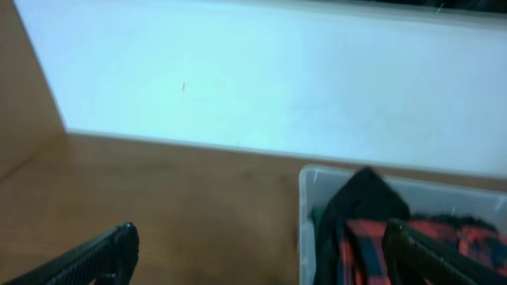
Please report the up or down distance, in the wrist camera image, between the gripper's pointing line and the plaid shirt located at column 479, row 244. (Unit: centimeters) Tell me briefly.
20.4 centimetres down in the wrist view.
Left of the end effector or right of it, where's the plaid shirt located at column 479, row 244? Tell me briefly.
Right, no doubt.
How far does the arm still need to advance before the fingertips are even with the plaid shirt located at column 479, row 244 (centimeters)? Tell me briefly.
Roughly 18.1 centimetres.
